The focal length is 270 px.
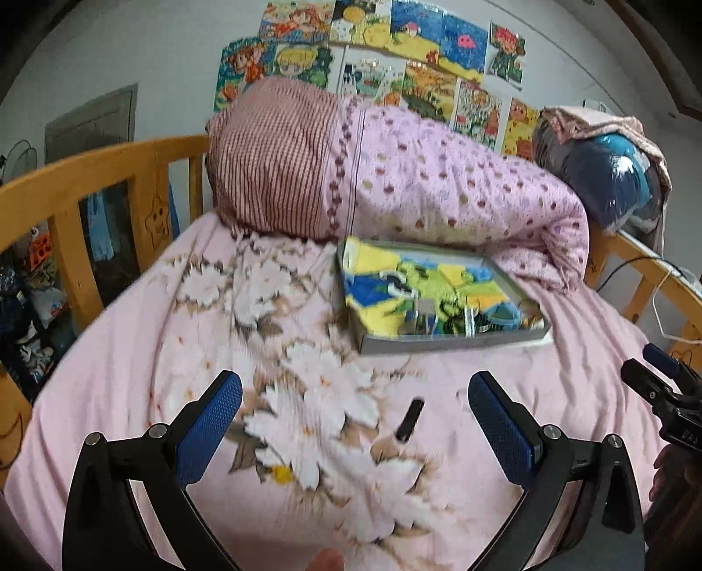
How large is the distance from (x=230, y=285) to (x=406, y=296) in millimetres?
274

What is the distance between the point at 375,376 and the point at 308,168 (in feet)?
1.244

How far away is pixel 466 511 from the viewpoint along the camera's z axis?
15.9 centimetres

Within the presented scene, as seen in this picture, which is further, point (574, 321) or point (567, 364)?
point (574, 321)

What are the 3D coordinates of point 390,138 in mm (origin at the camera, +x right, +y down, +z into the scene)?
(80, -333, 498)

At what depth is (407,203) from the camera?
0.470 meters

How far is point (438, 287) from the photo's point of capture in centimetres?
47.4

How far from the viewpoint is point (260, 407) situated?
22.8 centimetres

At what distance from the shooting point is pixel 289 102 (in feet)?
1.552

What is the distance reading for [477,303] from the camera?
1.477ft

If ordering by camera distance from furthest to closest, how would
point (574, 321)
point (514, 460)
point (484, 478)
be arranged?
1. point (574, 321)
2. point (484, 478)
3. point (514, 460)

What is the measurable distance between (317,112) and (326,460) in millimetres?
581

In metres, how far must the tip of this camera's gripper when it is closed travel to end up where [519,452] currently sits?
0.088

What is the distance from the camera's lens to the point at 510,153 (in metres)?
1.112

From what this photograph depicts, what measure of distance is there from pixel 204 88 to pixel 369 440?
1.359m

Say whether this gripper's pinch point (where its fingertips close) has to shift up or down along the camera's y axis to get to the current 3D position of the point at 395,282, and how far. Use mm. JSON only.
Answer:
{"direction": "up", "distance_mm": 58}

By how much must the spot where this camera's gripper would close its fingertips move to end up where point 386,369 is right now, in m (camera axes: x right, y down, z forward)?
(0.039, 0.049, 0.170)

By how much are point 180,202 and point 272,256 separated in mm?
950

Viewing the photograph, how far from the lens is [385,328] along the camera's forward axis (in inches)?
14.25

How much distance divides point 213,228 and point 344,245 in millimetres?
272

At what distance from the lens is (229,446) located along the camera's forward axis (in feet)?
0.595

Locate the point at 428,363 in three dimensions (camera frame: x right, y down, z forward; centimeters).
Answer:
(9.4, 8.3, 31.4)

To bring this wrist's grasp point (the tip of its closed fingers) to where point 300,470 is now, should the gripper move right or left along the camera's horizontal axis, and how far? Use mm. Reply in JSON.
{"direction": "left", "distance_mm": 42}

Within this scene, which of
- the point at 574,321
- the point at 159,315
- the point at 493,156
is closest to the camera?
the point at 159,315

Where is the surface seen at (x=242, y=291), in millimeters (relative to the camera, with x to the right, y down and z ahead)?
(-151, -6, 350)

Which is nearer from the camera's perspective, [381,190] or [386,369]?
[386,369]

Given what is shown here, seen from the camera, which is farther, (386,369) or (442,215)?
(442,215)
